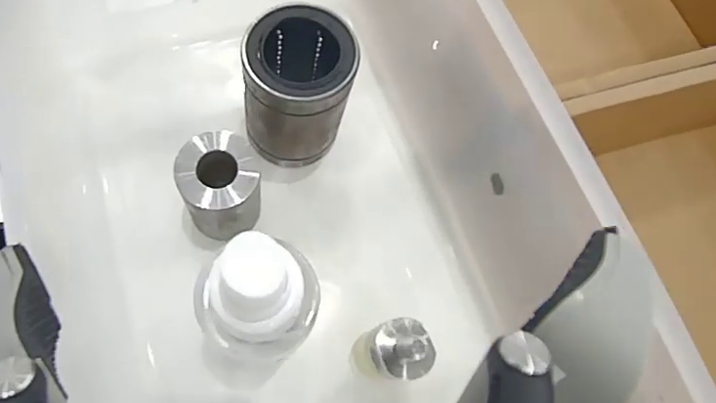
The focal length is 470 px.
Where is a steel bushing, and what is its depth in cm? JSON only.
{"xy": [219, 195], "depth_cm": 20.2}
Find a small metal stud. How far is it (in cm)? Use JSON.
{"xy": [397, 348], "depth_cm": 18.3}
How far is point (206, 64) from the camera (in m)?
0.279
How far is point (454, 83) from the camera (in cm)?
21.1
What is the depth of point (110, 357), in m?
0.224
